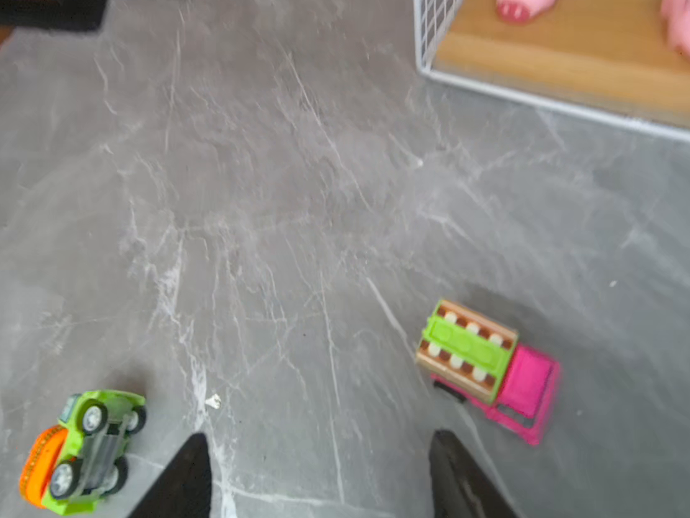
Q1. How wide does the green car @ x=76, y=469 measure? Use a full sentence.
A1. The physical width of the green car @ x=76, y=469 comes out to 3.9 cm.

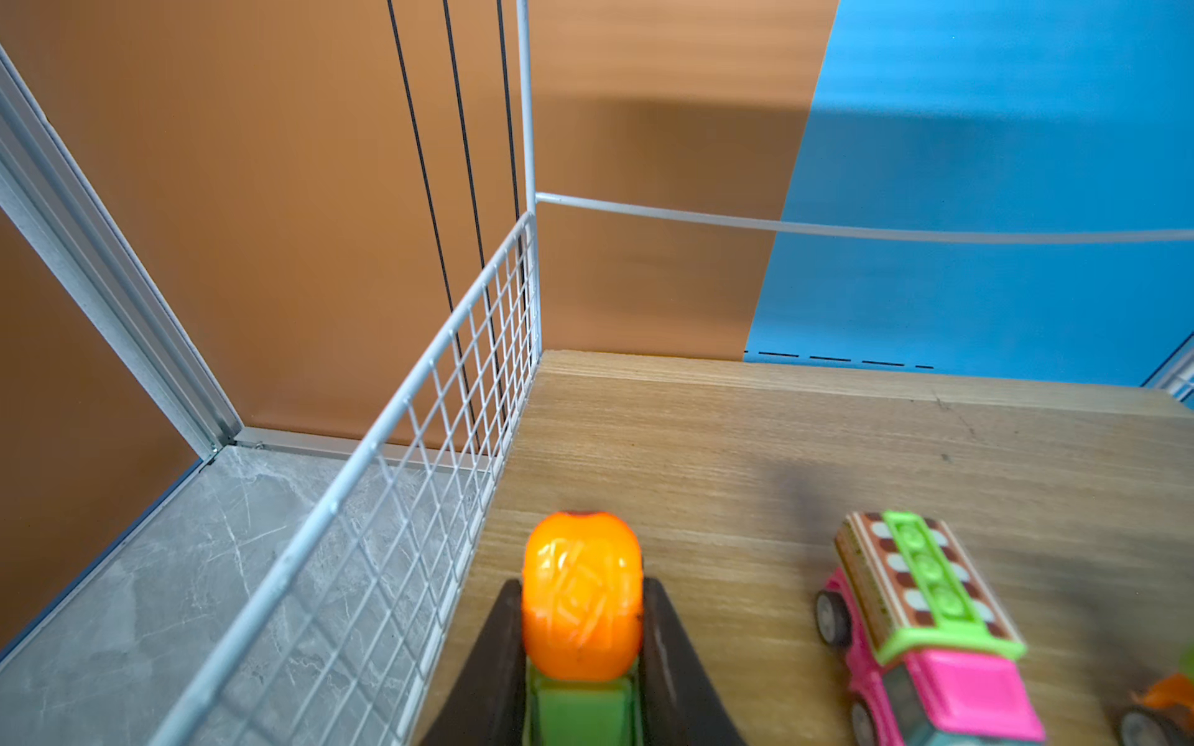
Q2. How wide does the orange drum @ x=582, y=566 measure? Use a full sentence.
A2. The physical width of the orange drum @ x=582, y=566 comes out to 2.3 cm.

